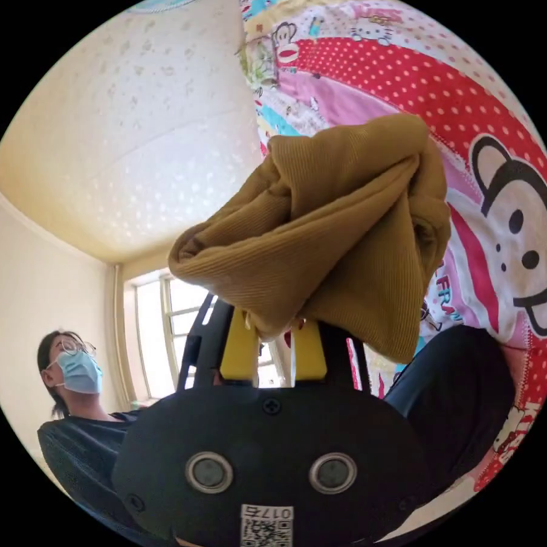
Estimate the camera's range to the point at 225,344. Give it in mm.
70
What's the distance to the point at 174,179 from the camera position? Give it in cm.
121.8
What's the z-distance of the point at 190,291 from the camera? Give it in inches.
85.8
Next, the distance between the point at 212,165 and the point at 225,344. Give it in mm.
1588
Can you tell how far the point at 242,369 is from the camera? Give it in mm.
60
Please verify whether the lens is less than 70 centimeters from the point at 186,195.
no
